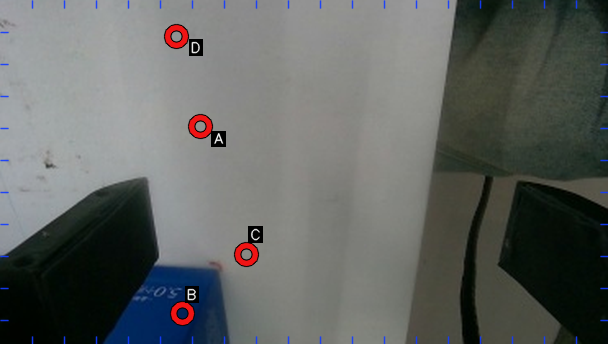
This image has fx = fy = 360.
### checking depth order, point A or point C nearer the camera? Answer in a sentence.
Out of point A and point C, closest to the camera is point A.

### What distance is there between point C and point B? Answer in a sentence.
The actual distance between point C and point B is close to 5.8 centimeters.

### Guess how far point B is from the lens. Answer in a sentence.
Seen from the camera, point B lies at a depth of 22.3 centimeters.

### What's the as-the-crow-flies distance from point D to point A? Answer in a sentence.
Between point D and point A, the distance is 5.4 centimeters.

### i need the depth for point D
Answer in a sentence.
From the viewpoint of this photo, point D is 20.4 centimeters away.

